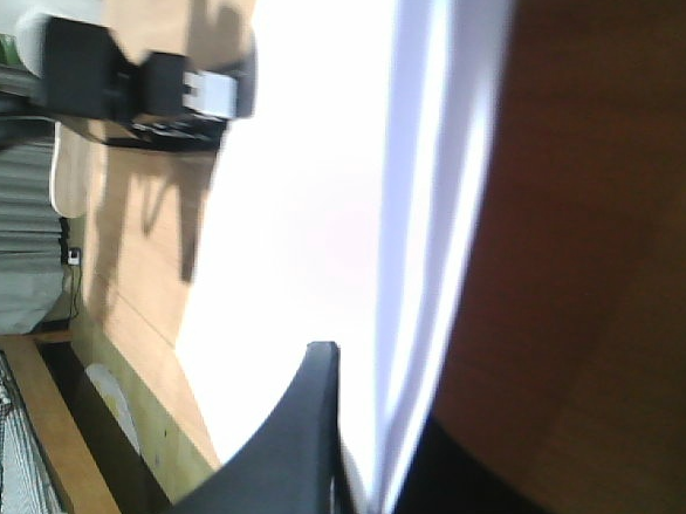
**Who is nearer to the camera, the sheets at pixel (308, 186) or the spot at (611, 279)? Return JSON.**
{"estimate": "spot at (611, 279)"}

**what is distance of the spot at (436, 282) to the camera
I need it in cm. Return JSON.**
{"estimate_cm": 15.8}

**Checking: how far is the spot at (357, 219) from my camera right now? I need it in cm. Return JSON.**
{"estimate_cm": 22.8}

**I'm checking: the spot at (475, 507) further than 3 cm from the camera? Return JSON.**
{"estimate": true}

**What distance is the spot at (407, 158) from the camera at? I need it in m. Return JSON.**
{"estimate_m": 0.164}

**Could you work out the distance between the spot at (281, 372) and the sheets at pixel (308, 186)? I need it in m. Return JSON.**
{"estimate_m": 0.075}

